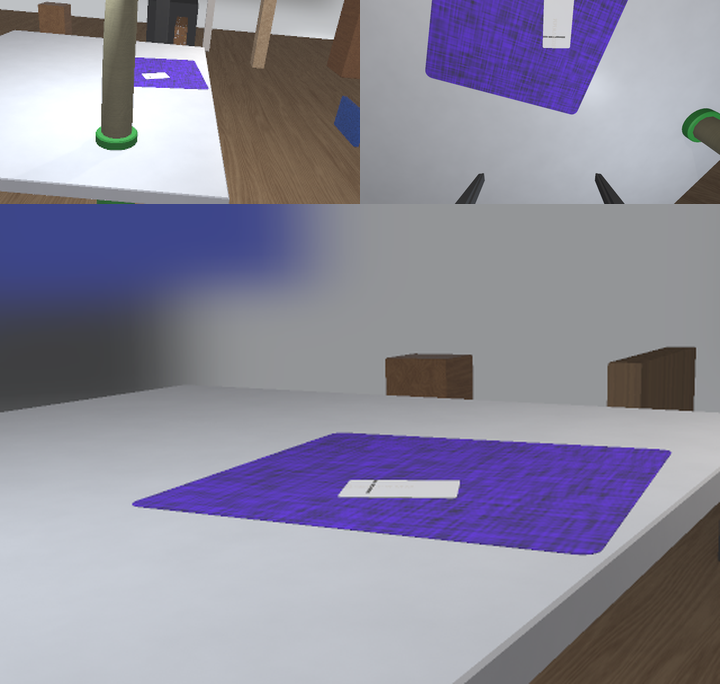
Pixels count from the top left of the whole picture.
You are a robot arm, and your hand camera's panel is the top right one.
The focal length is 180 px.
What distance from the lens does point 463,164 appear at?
0.451m

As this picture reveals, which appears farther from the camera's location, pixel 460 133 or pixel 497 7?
pixel 460 133

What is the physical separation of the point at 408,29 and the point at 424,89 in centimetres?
11.2

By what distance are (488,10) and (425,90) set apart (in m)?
0.201

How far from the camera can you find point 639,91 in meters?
0.416

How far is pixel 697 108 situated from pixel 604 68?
27.5cm

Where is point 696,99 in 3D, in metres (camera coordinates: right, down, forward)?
(0.378, -0.007, 0.440)

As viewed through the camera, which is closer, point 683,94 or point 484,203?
point 683,94

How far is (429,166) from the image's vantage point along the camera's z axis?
1.454 ft

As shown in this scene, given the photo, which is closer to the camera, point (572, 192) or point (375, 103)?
point (375, 103)

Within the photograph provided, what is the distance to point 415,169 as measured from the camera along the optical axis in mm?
443

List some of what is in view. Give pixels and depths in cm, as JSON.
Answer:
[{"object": "card", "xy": [557, 23], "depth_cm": 33.9}]

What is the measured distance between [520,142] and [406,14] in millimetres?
332

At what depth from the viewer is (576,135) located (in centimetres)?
44.8

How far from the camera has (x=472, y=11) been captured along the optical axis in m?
0.318

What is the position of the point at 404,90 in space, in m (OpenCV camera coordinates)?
(-0.269, -0.023, 0.362)

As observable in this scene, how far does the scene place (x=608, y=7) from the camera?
337mm

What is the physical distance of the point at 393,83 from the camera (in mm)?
355
